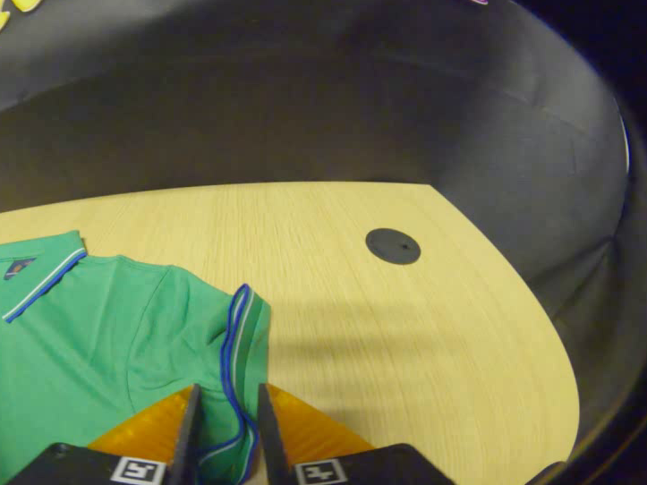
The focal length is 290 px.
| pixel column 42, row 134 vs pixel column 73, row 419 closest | Pixel column 73, row 419. |
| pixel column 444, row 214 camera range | 0.338 m. |
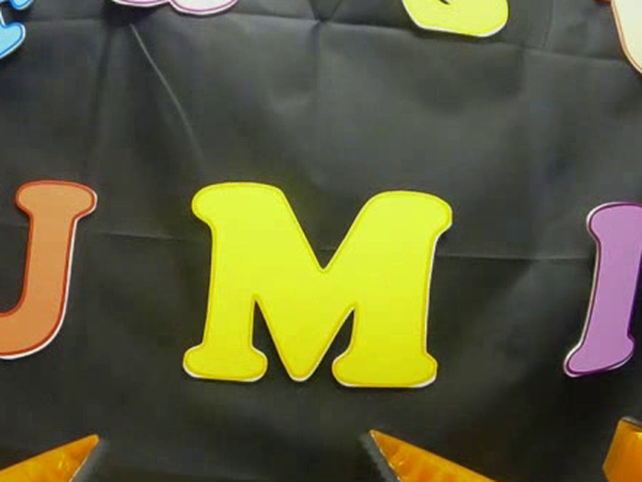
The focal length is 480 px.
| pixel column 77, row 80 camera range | 0.458 m. |
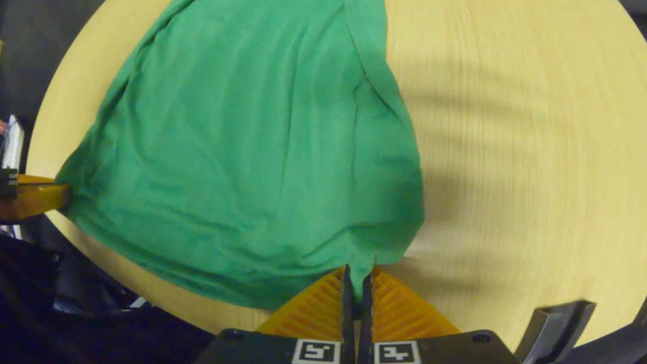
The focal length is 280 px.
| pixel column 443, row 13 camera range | 0.168 m. |
